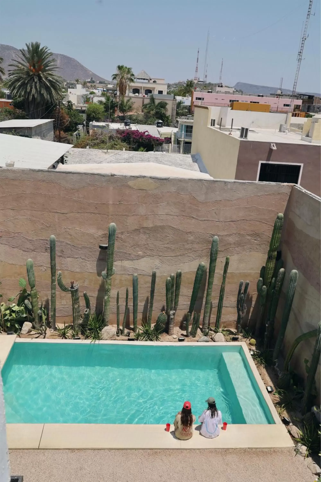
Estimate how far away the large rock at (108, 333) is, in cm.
792.6
